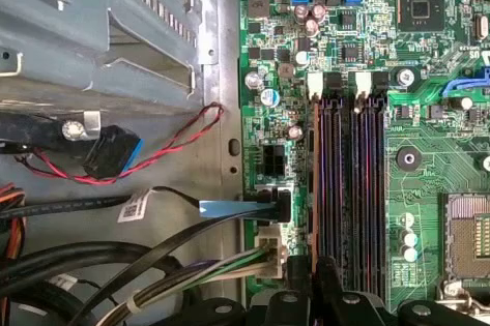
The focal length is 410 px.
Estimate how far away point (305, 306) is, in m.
0.109
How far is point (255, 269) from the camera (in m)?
0.166
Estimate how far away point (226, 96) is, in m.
0.208
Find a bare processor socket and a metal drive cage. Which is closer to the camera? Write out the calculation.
Bare processor socket: at (479, 237), depth ≈ 19.8 cm
Metal drive cage: at (84, 4), depth ≈ 8.1 cm
Comparison: 8.1 < 19.8
Answer: metal drive cage
